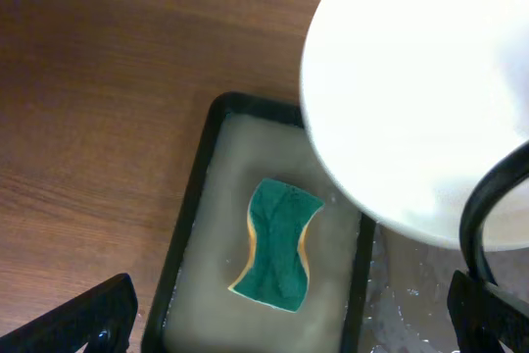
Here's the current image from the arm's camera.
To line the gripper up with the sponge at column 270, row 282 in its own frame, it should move 22 mm to the left and 144 mm down.
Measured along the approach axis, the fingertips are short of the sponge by 150 mm.
